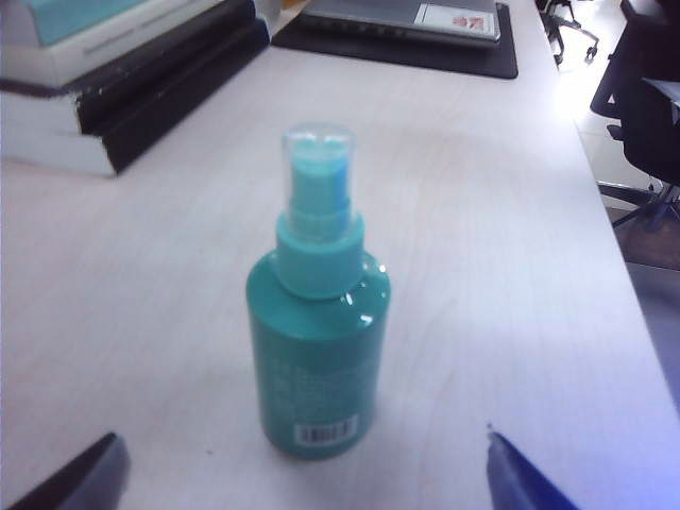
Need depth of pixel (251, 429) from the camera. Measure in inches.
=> 7.4 in.
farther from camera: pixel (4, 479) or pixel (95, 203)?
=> Pixel (95, 203).
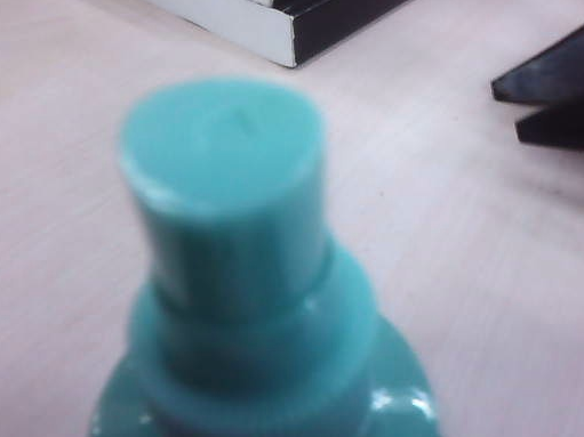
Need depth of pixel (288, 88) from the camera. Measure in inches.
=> 9.5 in.
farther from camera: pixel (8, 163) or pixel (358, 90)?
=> Pixel (358, 90).
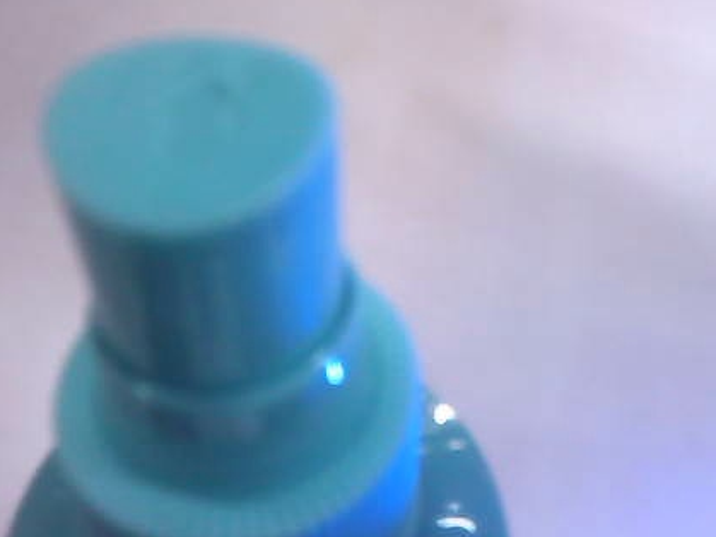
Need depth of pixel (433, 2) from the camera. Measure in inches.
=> 11.4 in.
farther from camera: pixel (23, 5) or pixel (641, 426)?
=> Pixel (23, 5).
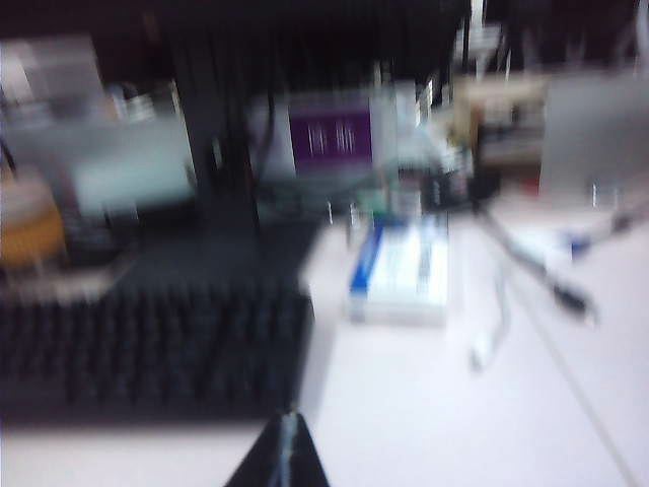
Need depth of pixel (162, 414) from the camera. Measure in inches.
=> 13.0 in.
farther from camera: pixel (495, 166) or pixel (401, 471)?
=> Pixel (495, 166).
